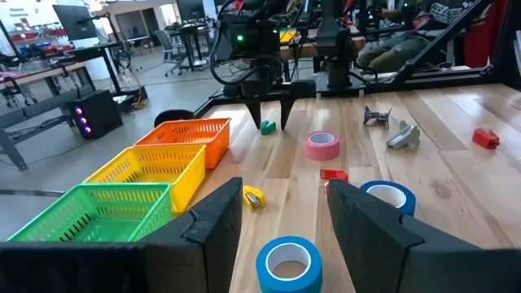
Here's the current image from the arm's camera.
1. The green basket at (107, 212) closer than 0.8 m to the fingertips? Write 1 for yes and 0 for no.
1
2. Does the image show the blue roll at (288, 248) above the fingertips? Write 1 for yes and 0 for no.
0.
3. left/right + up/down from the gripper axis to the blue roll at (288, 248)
Right by 0.016 m and down by 0.128 m.
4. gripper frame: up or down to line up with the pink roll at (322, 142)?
Down.
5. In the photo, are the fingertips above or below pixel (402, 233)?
Above.
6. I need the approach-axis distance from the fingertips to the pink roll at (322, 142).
0.344 m.
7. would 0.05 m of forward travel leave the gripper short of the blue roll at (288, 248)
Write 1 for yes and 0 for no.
1
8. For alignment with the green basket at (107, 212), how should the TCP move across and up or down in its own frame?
Left by 0.230 m and down by 0.155 m.
